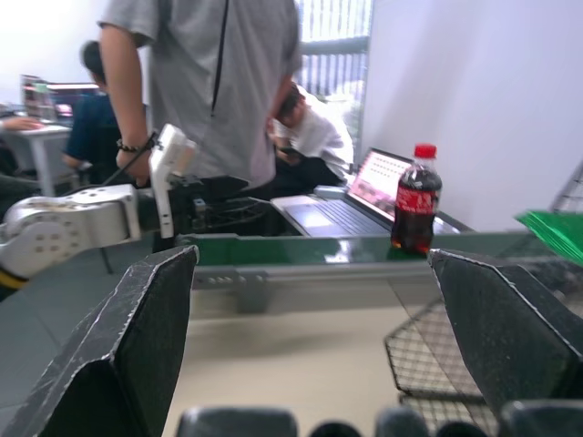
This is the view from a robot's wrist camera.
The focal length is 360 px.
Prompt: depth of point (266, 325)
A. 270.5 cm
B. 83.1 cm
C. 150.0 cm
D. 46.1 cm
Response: D

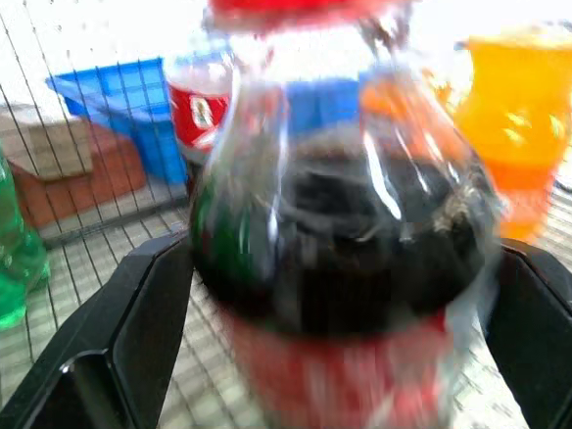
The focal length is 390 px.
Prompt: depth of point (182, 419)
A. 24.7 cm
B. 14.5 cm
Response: B

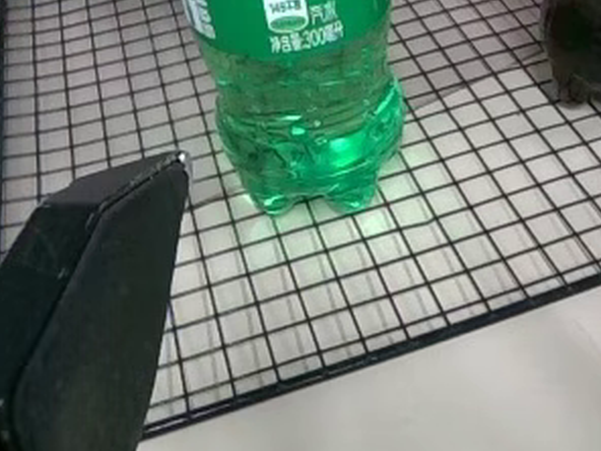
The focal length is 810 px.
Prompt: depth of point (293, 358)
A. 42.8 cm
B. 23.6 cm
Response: B

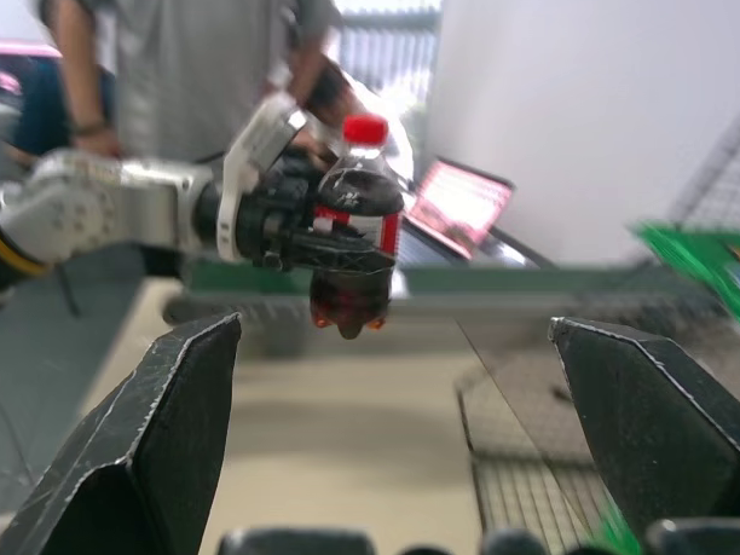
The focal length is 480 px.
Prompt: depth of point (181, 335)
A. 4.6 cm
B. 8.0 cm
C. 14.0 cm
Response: B

